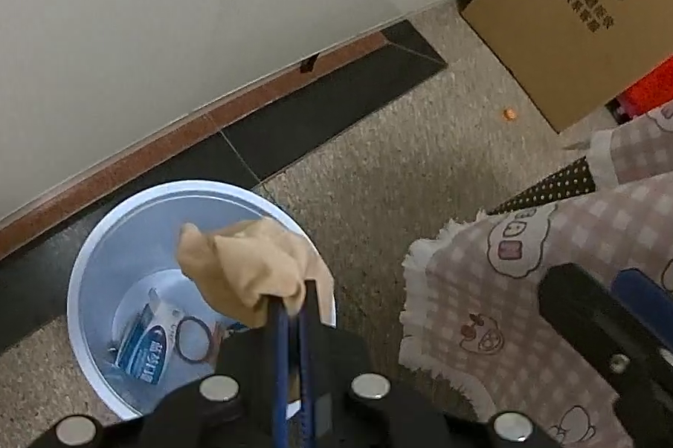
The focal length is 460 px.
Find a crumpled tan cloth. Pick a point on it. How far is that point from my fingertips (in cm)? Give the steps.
Where the fingertips would meet: pixel (284, 301), depth ~ 13.1 cm
Crumpled tan cloth: pixel (245, 267), depth ~ 11.5 cm
Ahead = object depth - fingertip depth = 11.5 - 13.1 = -1.6 cm
Right of the fingertips ~ -1.0 cm
Down from the fingertips ~ -1.3 cm
Distance = sqrt(ahead**2 + right**2 + down**2) = sqrt((-1.6)**2 + (-1.0)**2 + (-1.3)**2) = 2.3 cm
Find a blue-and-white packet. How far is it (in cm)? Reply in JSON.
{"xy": [140, 345], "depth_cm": 55.4}
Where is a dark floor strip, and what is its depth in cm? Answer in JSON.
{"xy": [284, 123], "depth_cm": 82.4}
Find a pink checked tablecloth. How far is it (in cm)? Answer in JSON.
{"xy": [653, 234], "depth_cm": 21.8}
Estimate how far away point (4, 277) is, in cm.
56.5
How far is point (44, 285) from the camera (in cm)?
58.2
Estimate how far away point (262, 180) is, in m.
0.76
